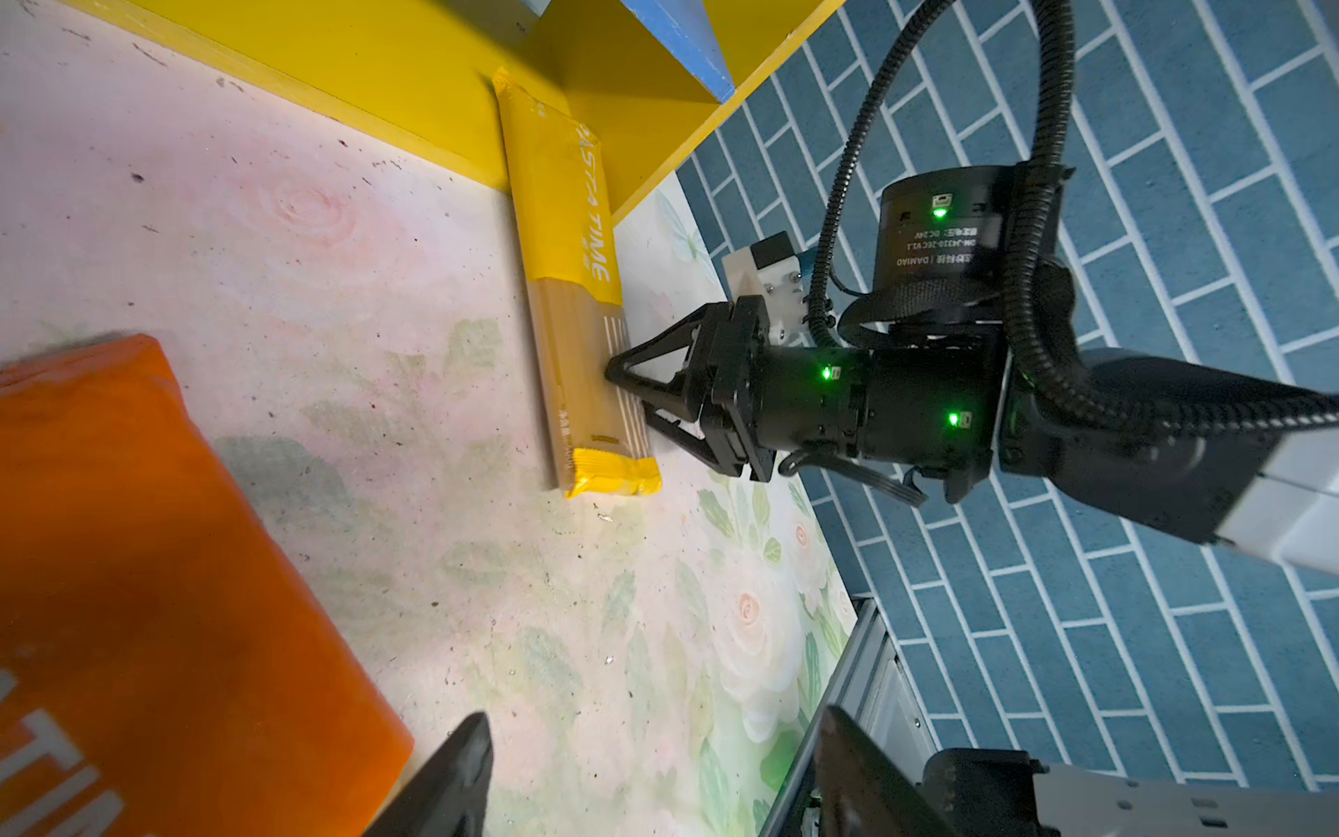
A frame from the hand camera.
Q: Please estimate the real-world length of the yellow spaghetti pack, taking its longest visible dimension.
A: It's 10.6 inches long.
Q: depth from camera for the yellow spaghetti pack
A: 12.7 inches from the camera.
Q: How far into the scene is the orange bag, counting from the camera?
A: The depth is 4.7 inches.
